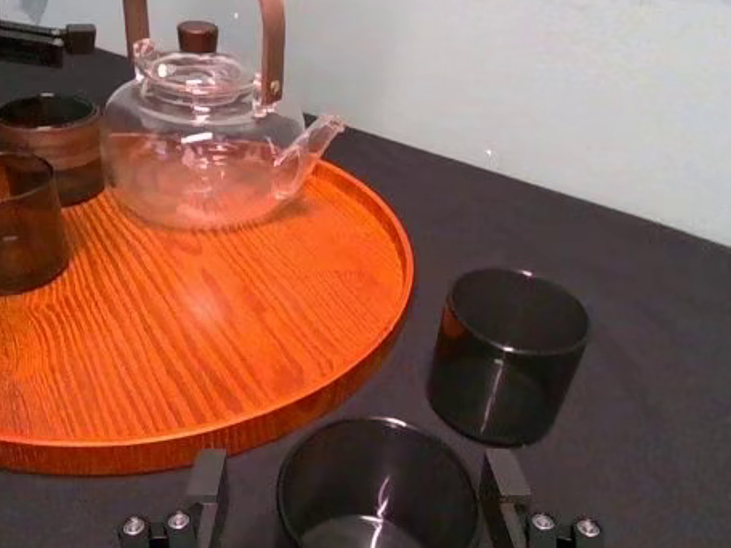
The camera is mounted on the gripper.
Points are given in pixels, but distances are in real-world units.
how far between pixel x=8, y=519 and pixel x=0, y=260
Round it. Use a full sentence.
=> The distance from pixel x=8, y=519 to pixel x=0, y=260 is 15 centimetres.
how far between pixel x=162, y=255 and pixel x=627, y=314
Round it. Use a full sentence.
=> The distance from pixel x=162, y=255 to pixel x=627, y=314 is 29 centimetres.
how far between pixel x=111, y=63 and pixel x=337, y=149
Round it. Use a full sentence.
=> The distance from pixel x=111, y=63 to pixel x=337, y=149 is 34 centimetres.
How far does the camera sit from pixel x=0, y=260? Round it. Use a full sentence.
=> The distance from the camera to pixel x=0, y=260 is 33 centimetres.
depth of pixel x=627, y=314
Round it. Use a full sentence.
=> From the lens, pixel x=627, y=314 is about 40 centimetres away.
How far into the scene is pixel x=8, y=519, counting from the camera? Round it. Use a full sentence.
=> The camera sees pixel x=8, y=519 at a depth of 24 centimetres.
